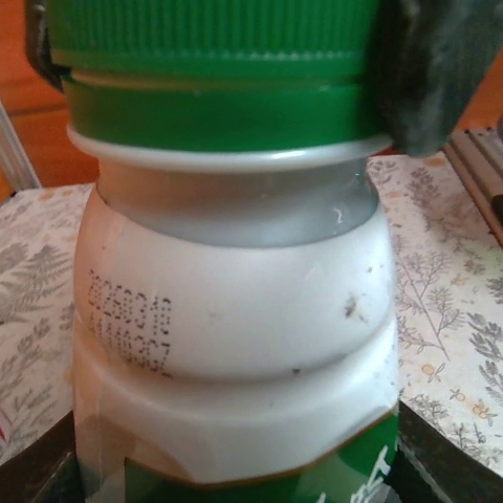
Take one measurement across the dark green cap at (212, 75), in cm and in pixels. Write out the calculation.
Physical size ≈ 3.7 cm
Edges: (67, 75), (366, 75)
Size in pixels = 366 - 67 = 299 px
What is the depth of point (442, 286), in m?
0.364
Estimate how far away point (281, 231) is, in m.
0.052
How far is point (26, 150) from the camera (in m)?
0.755
